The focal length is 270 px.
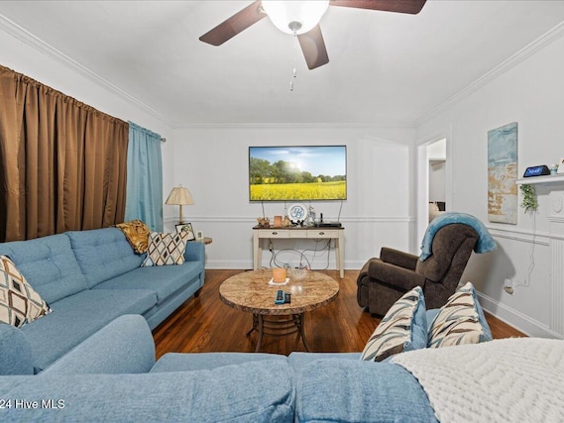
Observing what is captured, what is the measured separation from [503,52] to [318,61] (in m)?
1.69

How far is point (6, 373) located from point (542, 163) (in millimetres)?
3432

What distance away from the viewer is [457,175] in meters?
3.22

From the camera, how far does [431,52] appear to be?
7.36 ft

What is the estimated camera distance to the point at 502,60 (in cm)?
238

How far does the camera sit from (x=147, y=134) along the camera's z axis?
3700 millimetres

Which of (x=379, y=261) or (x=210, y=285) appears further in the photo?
(x=210, y=285)

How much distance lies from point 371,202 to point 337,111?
1579 millimetres

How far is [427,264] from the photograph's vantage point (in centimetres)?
231

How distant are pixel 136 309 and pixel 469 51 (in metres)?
3.34

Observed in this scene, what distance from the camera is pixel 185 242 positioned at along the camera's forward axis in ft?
10.1

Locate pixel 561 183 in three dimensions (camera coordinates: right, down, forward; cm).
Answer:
(208, -21, 193)

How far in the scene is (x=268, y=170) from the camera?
443 cm

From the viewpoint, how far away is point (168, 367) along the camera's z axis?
1.15m

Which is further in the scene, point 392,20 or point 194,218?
point 194,218

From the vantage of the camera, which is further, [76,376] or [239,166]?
[239,166]

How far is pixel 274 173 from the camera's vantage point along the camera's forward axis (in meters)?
4.42

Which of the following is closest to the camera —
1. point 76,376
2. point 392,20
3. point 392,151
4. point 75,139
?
point 76,376

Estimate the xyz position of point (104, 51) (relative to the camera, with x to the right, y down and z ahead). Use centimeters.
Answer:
(-150, -136, 234)

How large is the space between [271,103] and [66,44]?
2.05m

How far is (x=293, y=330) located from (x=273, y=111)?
2873mm

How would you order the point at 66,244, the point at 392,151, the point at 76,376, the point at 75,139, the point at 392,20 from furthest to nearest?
the point at 392,151
the point at 75,139
the point at 66,244
the point at 392,20
the point at 76,376

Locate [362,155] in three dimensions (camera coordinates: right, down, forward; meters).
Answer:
(1.33, -0.93, 4.39)
